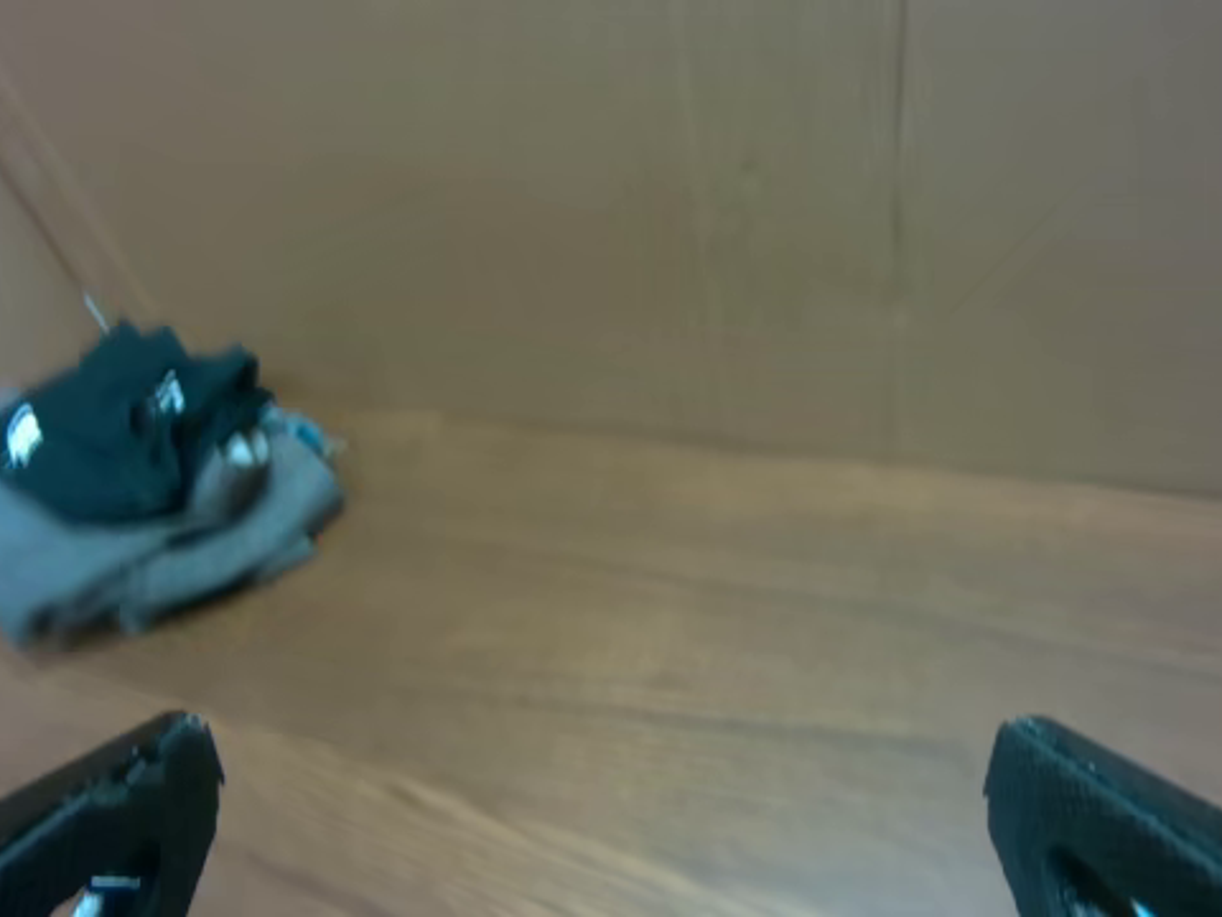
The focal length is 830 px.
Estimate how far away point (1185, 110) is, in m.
0.46
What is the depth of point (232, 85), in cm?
70.6
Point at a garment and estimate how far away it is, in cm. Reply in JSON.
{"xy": [95, 444], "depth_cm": 65.1}
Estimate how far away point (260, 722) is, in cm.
58.3
